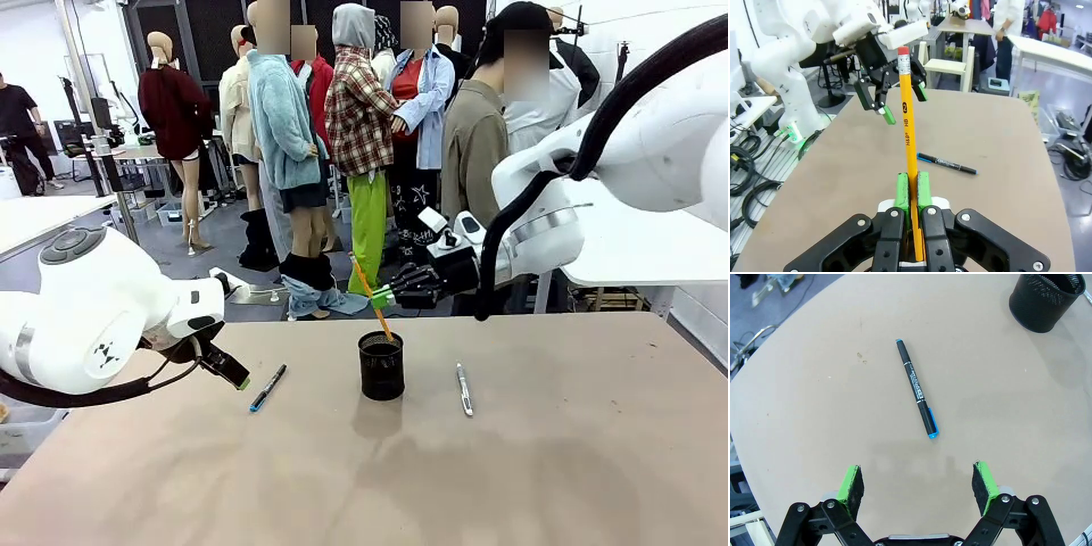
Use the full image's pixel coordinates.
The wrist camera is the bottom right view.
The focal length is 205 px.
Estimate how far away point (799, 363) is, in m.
0.288
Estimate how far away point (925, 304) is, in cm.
26.6
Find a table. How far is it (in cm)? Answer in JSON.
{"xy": [815, 416], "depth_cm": 27.3}
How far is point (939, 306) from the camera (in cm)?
26.3
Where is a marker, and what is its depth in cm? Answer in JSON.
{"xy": [917, 389], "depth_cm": 24.4}
